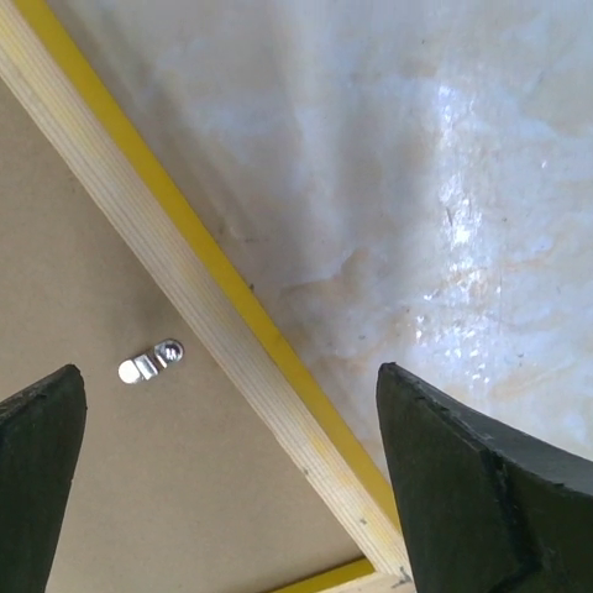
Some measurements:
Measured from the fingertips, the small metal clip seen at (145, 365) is 4.1 centimetres away.
